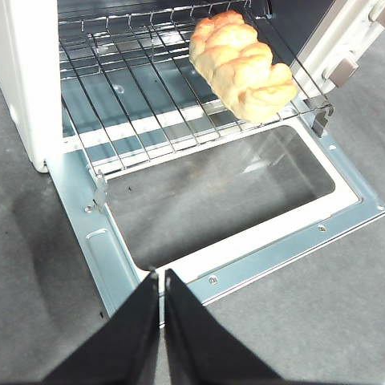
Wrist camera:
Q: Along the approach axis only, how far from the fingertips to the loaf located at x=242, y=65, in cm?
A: 21.8
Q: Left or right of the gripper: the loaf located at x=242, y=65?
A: right
